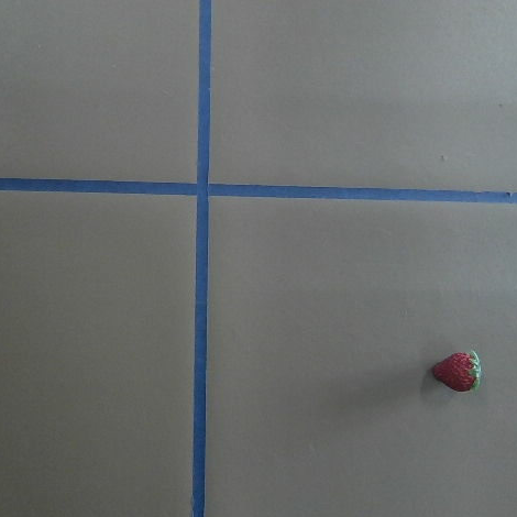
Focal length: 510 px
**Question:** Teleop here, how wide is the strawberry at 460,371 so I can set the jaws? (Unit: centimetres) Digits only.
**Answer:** 3

